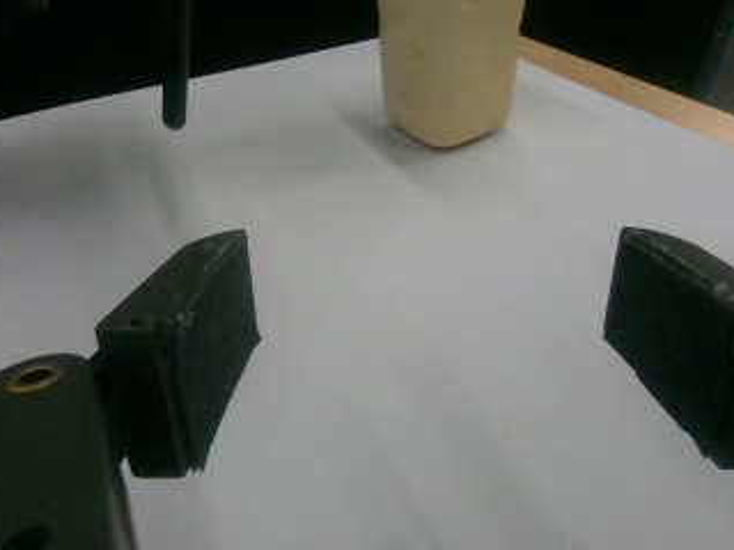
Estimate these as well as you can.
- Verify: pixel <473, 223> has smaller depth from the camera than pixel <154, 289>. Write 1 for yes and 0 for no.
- 0
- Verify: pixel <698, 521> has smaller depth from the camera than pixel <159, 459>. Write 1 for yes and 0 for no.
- 0
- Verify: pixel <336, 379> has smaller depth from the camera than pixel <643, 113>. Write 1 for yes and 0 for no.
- 1
